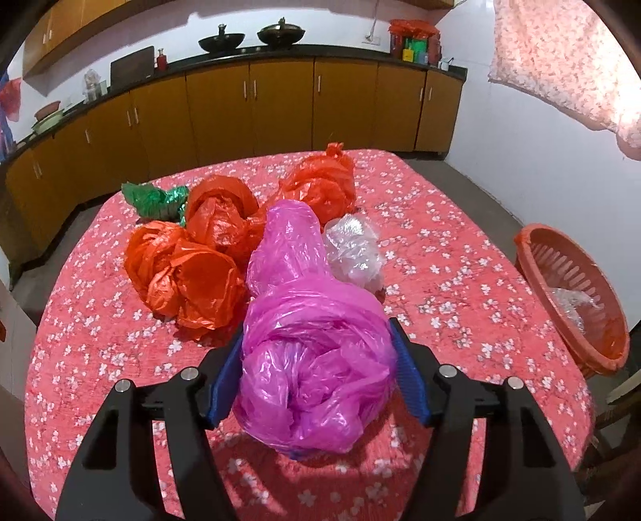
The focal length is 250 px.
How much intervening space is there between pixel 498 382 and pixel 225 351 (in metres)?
0.178

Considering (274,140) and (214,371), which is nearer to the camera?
(214,371)

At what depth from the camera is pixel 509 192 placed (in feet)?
4.072

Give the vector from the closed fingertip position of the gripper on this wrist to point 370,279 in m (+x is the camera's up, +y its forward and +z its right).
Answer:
(0.023, 0.027, 0.033)

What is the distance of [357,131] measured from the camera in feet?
4.914

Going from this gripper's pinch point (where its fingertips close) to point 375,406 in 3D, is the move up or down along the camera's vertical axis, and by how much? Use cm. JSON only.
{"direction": "down", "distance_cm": 2.2}

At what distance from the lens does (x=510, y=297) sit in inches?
7.25

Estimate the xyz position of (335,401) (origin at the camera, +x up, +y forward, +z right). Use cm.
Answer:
(-4.6, 7.1, 0.5)

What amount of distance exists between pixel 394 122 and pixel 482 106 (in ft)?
2.315

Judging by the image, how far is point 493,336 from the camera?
156mm

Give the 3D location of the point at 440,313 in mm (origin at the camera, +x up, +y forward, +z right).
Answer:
(-42, 174, 94)

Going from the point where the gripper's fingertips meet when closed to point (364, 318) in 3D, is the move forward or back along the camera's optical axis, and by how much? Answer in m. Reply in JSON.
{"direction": "back", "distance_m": 0.040}

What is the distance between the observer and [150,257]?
134mm

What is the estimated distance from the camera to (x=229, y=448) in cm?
10.2

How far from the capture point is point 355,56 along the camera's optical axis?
111.5cm

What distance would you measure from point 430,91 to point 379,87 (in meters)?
0.413

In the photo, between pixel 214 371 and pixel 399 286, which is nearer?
pixel 214 371

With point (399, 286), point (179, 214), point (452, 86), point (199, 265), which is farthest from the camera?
point (452, 86)

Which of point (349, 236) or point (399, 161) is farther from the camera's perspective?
point (399, 161)

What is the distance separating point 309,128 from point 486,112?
1269mm

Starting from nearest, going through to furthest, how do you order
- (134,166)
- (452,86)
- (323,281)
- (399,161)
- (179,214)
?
(323,281), (179,214), (399,161), (134,166), (452,86)

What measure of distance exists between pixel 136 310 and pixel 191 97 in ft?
4.785

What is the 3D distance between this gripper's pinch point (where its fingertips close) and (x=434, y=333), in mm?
92

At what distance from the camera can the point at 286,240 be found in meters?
0.120

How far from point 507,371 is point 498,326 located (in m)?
0.042

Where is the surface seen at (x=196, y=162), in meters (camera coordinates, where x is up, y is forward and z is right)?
(0.631, 1.357, -0.792)

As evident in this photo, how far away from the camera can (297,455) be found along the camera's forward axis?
72 millimetres
